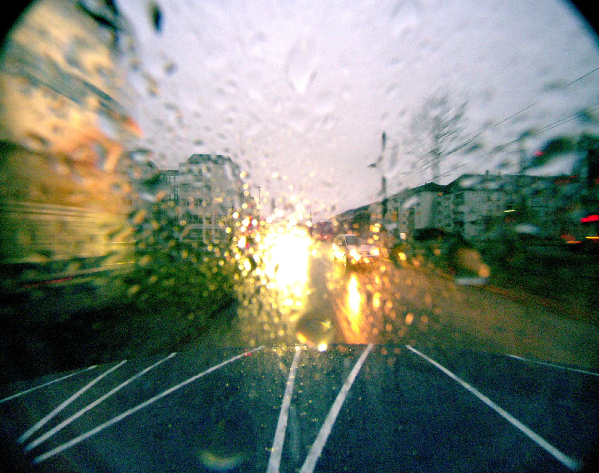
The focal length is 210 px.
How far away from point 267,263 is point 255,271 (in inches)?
108

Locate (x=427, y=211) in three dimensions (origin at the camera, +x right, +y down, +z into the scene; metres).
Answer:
(38.02, -8.12, 62.97)

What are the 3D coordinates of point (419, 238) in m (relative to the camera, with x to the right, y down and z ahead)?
(34.70, -0.25, 61.51)

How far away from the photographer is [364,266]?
10875mm

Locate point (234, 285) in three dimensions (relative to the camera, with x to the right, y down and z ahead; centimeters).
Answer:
(-208, 146, 657)

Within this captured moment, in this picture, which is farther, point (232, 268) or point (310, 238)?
point (310, 238)

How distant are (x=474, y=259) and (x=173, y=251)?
18856mm

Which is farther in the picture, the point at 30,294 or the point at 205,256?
the point at 205,256

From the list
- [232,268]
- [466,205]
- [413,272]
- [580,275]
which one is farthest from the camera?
[466,205]

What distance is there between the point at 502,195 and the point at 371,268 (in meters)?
72.8

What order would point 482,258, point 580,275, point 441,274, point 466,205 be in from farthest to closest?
point 466,205 > point 482,258 > point 441,274 > point 580,275

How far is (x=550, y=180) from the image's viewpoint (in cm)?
2662

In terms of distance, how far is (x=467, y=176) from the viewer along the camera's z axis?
62.9 metres

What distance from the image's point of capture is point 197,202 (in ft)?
170

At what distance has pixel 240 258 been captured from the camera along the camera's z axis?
15.1m

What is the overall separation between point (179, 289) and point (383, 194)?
13111mm

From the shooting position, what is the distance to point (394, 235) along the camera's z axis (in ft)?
256

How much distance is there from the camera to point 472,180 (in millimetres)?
61385

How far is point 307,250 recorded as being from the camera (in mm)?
57538

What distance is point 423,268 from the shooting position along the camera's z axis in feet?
30.1

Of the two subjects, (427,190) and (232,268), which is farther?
(427,190)

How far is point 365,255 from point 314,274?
332 centimetres

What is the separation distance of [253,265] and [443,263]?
9.89 meters
